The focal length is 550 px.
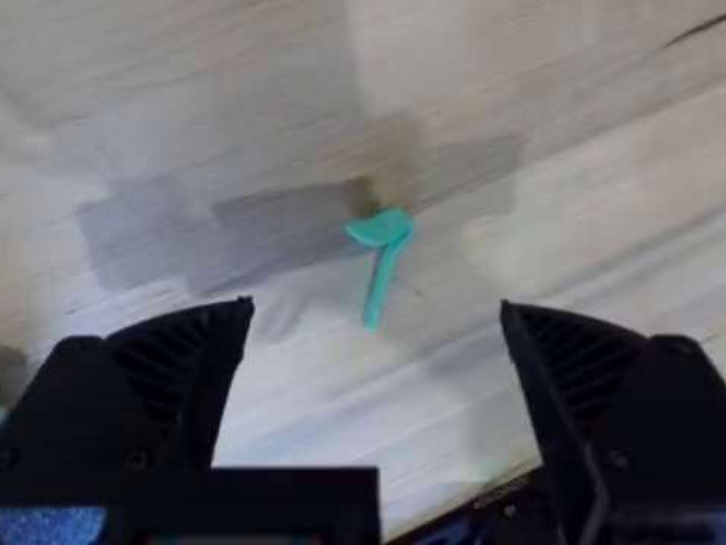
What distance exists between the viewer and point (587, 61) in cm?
24.4

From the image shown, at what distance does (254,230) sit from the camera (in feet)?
0.770

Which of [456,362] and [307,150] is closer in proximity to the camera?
[307,150]

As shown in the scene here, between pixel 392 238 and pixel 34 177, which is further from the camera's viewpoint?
pixel 392 238

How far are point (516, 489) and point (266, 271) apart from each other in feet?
0.892

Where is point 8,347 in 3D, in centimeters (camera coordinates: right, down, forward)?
(-14.3, 3.0, 22.6)

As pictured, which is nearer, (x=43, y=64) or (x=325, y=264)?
(x=43, y=64)

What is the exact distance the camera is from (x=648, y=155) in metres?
0.285

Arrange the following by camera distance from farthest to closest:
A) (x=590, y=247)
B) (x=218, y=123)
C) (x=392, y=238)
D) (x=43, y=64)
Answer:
1. (x=590, y=247)
2. (x=392, y=238)
3. (x=218, y=123)
4. (x=43, y=64)

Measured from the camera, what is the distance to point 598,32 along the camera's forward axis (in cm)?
23.8

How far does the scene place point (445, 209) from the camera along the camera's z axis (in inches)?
10.27

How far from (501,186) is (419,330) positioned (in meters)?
0.087

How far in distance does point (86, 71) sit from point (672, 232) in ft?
1.011

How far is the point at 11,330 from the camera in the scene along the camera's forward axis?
223mm

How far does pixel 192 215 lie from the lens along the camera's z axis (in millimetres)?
223

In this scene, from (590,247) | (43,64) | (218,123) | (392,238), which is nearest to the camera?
(43,64)

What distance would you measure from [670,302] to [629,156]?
0.125 meters

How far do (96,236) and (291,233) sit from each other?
76mm

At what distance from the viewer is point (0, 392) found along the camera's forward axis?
0.236m

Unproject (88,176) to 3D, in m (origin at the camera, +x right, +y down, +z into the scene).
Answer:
(-0.100, -0.035, 0.202)

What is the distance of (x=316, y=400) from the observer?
29.9 cm

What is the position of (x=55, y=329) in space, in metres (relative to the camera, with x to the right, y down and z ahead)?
(-0.126, 0.023, 0.229)
